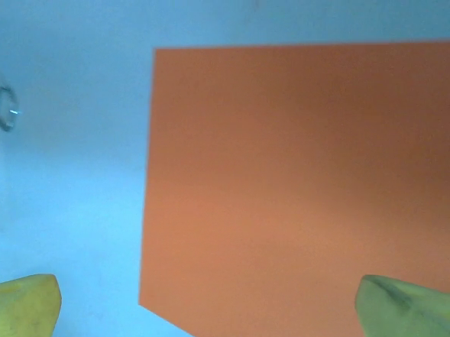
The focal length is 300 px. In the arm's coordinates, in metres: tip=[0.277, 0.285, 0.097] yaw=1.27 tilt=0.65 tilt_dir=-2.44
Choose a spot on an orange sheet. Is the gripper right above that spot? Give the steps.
Orange sheet: at (299, 167)
Where the gripper would land: (292, 227)
Error right in the image ≈ 0.003 m
Error up in the image ≈ 0.032 m
Image right, in the arm's axes = (cos(yaw), sin(yaw)) = (cos(1.27), sin(1.27)) = (0.296, 0.955)
Image up, in the arm's axes = (-sin(yaw), cos(yaw)) = (-0.955, 0.296)
Move = error right × image right + error up × image up = 0.003 × (0.296, 0.955) + 0.032 × (-0.955, 0.296) = (-0.030, 0.012) m
New position = tip + move = (0.277, 0.285) + (-0.030, 0.012) = (0.247, 0.297) m
Distance to move = √((-0.030)² + 0.012²) = 0.032 m
Lined up (within 0.02 m)? 0.032 ≥ 0.02, so no
